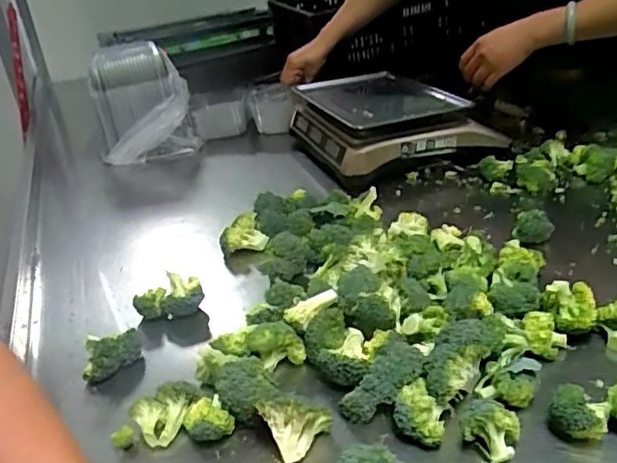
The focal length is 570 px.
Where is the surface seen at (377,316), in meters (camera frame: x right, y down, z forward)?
(0.070, 0.086, 0.580)

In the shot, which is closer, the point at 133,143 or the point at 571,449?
the point at 571,449

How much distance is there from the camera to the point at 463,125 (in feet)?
3.267

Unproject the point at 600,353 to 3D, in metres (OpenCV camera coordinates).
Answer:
(0.311, 0.130, 0.608)

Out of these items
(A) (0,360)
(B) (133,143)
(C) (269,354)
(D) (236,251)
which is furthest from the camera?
(B) (133,143)

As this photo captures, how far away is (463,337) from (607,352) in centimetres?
18.9

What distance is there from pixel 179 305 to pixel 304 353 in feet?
0.572

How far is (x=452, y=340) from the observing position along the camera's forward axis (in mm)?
534

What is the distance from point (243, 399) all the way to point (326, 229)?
0.305 meters

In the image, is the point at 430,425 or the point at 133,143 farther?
the point at 133,143

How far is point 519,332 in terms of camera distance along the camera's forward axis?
58.8 cm

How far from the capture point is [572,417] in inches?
19.37

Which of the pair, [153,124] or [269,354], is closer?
[269,354]

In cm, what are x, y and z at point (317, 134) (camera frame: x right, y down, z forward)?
(1.7, -18.2, 106.7)

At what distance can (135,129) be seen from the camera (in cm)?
118.3

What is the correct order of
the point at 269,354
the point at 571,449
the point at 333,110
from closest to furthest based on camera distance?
the point at 571,449 < the point at 269,354 < the point at 333,110

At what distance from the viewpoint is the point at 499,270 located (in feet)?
2.186

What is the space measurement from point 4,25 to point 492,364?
4.671ft

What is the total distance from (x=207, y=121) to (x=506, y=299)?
0.871 meters

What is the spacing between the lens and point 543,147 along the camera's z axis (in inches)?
39.83

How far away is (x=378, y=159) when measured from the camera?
980 millimetres

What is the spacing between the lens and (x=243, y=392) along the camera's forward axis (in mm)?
529

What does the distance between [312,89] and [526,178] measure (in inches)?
17.90
